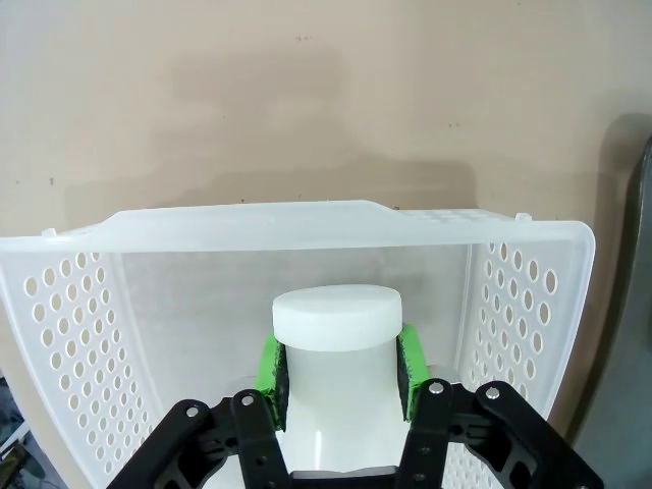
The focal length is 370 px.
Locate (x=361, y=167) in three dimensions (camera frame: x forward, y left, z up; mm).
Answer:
(159, -16, 36)

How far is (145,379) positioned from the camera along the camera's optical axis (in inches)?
7.66

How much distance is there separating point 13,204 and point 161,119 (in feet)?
0.399

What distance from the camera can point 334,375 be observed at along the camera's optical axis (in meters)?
0.127

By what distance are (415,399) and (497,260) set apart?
0.074m

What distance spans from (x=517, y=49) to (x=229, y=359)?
0.705ft

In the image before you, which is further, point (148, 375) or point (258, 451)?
point (148, 375)

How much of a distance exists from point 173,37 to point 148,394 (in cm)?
20.0

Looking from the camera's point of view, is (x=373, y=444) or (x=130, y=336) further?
(x=130, y=336)

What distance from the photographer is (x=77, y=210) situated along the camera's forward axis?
0.169m

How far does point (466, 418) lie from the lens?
0.098m

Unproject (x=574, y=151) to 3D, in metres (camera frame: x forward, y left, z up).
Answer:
(0.151, -0.124, 0.049)

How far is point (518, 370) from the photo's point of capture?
0.423 ft

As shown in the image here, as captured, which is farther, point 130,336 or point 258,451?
point 130,336

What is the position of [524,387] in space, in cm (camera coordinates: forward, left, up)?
(12.3, -7.8, -5.4)

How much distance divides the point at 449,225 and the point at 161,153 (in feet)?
0.442

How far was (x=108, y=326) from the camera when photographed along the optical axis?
0.168 metres

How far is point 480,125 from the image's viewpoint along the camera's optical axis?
0.151 metres

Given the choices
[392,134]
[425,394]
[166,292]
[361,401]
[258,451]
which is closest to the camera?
[258,451]

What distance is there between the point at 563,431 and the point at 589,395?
0.112 ft

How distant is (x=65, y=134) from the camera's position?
0.157 meters

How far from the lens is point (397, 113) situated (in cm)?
15.2

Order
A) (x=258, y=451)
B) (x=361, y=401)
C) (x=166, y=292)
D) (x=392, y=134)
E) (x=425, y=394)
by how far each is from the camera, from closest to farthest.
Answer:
(x=258, y=451) < (x=425, y=394) < (x=361, y=401) < (x=392, y=134) < (x=166, y=292)
